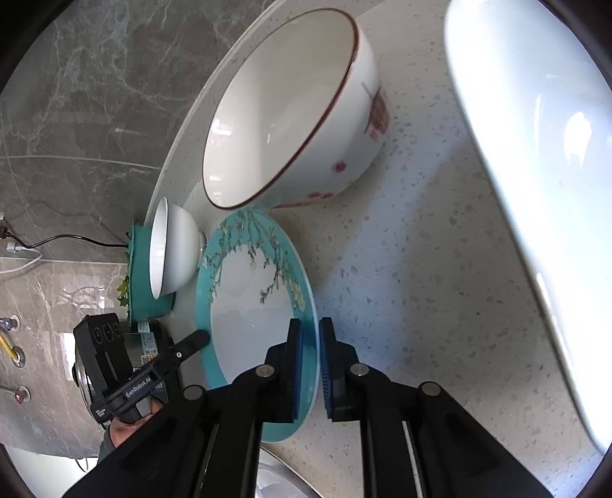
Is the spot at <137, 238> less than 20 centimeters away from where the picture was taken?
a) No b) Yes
a) No
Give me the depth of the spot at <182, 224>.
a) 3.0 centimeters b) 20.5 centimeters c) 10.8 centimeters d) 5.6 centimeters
b) 20.5 centimeters
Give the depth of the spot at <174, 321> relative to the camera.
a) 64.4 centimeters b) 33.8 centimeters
b) 33.8 centimeters
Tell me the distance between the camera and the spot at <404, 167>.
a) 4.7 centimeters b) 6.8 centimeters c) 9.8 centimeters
c) 9.8 centimeters
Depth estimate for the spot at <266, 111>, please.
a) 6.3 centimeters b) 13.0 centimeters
b) 13.0 centimeters
